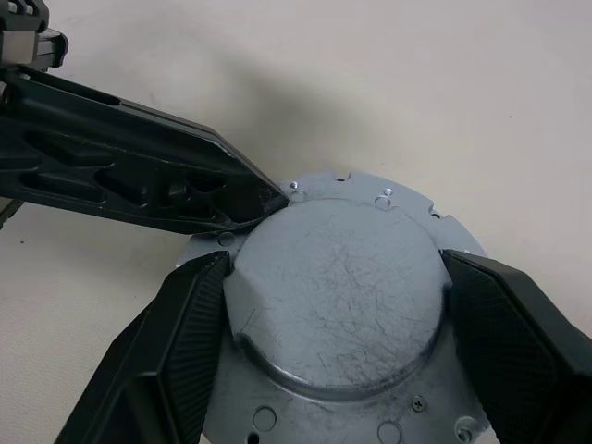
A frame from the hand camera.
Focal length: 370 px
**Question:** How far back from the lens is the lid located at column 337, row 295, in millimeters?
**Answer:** Around 86 millimeters.

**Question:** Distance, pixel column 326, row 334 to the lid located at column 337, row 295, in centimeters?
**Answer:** They're about 1.0 centimeters apart.

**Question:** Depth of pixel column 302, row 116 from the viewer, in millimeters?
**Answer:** I'd say 176 millimeters.

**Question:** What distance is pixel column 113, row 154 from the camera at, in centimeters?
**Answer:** Around 7.7 centimeters.

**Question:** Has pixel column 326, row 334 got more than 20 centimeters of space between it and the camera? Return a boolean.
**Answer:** False

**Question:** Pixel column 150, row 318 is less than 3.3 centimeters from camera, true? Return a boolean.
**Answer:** False

